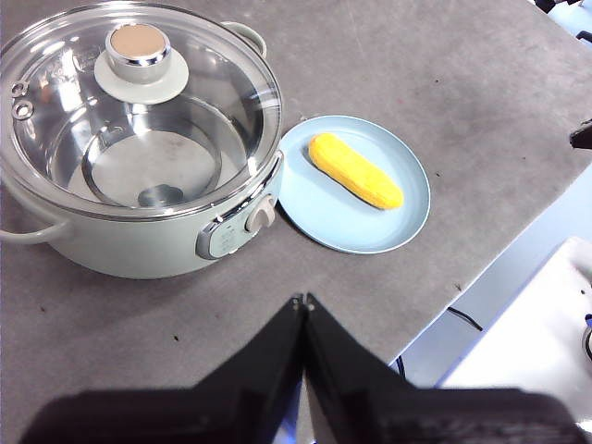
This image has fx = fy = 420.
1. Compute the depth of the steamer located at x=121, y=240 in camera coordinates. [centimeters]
Around 33.1 centimeters.
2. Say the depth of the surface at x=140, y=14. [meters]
Somewhere near 0.407 meters.
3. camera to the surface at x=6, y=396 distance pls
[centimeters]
The camera is 35.7 centimeters from the surface at x=6, y=396.
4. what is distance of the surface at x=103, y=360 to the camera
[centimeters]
38.6 centimeters, roughly.
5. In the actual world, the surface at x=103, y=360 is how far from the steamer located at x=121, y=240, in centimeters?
Straight line: 13.1 centimeters.
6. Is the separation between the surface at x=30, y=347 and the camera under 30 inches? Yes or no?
yes
